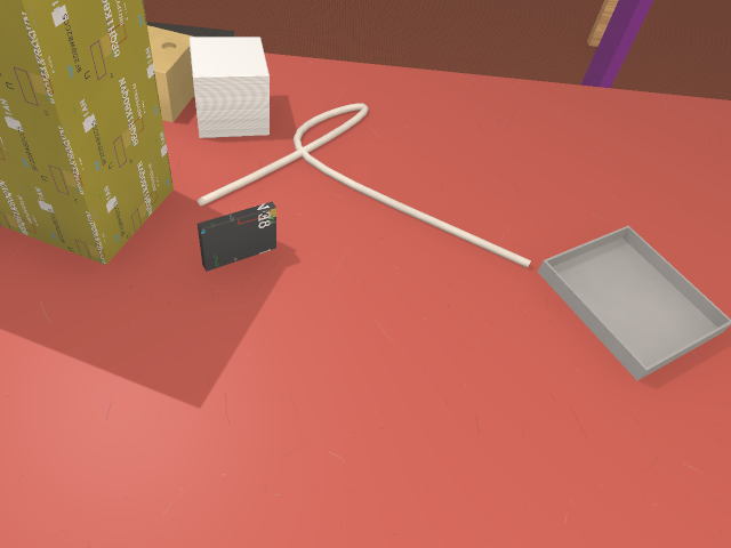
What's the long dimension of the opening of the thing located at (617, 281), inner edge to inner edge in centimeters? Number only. 10.8
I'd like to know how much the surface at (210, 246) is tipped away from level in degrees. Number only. 90
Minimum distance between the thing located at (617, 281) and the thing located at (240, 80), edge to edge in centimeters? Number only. 27.0
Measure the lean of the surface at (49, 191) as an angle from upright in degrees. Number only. 0
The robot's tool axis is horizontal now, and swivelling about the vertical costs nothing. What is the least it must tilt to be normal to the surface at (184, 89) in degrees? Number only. 0
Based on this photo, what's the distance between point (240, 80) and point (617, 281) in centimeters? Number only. 35.4
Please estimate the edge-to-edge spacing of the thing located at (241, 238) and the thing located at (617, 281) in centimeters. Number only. 21.0
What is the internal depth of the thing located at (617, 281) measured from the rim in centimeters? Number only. 1.2
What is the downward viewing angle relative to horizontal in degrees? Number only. 49
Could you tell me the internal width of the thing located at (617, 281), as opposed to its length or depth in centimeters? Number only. 9.4
